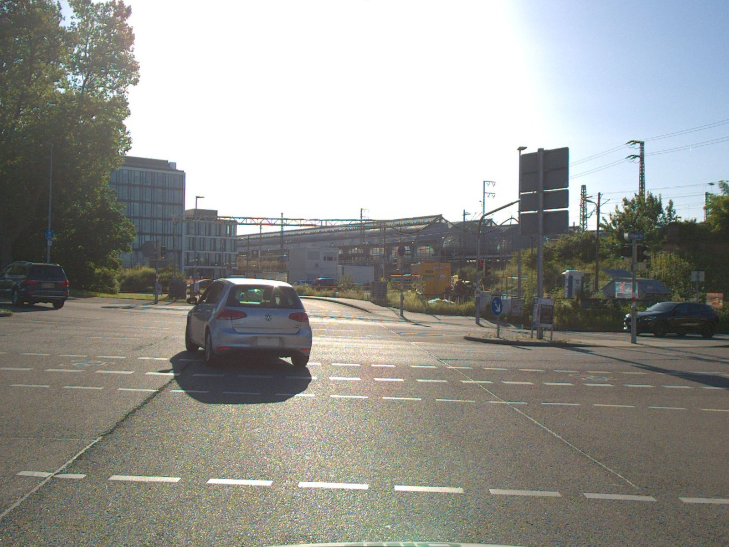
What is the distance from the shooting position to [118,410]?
26.5 ft

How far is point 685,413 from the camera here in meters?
9.14

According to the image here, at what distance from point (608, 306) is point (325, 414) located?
1306 inches

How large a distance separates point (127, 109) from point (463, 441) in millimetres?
54077

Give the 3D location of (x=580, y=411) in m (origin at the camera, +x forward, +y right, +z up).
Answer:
(9.03, 2.65, -1.61)

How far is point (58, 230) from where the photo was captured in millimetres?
52676

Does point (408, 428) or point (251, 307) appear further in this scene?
point (251, 307)

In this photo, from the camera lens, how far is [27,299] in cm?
2986

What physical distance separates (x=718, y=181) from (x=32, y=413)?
4792 cm

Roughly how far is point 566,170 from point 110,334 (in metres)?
14.2

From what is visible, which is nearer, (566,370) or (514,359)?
(566,370)

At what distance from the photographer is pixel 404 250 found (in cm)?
4134

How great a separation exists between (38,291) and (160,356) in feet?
60.8

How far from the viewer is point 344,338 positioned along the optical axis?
1979 centimetres

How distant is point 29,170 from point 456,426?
44.2 metres

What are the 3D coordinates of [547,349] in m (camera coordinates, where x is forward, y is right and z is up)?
(19.37, 4.82, -1.90)

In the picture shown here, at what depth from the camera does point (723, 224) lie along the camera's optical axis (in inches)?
1849

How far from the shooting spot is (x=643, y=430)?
784 centimetres

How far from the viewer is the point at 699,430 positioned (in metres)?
7.93

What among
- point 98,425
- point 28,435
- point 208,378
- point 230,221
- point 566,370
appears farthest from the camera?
point 230,221

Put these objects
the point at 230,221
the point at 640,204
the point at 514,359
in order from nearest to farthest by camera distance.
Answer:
1. the point at 514,359
2. the point at 230,221
3. the point at 640,204

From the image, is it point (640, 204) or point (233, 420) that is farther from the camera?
point (640, 204)

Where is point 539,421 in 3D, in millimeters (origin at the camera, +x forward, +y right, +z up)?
(8311, 1977, -1588)
